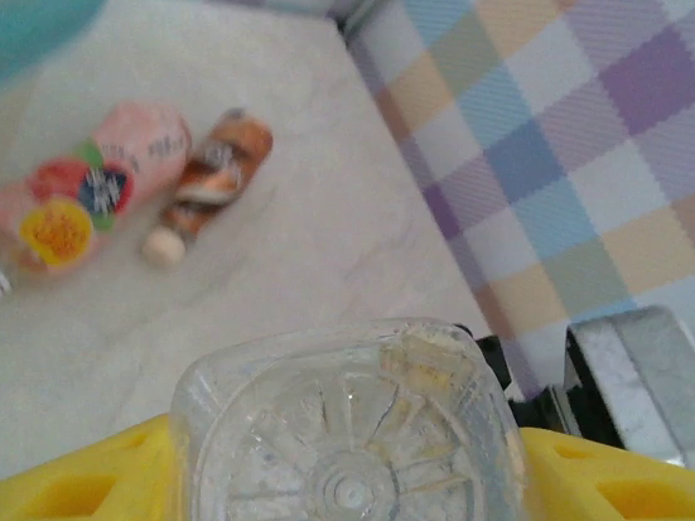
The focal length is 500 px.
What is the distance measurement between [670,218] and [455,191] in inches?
11.22

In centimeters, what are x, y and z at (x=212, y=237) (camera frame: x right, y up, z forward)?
(-12.5, 2.1, 46.3)

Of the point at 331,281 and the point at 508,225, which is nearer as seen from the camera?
the point at 331,281

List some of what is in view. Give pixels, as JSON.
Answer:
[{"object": "clear bottle", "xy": [351, 466]}]

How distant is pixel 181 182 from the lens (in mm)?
429

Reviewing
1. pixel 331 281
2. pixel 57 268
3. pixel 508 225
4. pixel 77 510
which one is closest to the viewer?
pixel 77 510

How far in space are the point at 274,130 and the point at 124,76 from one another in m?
0.16

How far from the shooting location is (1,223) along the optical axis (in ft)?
1.01

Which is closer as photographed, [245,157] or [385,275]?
[245,157]

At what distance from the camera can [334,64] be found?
698 millimetres

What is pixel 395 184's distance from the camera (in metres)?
0.68

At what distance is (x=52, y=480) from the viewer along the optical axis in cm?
6.9

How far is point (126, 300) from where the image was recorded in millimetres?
392

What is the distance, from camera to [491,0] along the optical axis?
0.65 m

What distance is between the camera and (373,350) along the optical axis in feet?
0.28

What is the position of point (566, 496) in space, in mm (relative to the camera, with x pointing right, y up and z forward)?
(30, -32, 66)

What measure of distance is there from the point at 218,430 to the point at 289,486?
0.01 m

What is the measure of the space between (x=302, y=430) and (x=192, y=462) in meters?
0.02
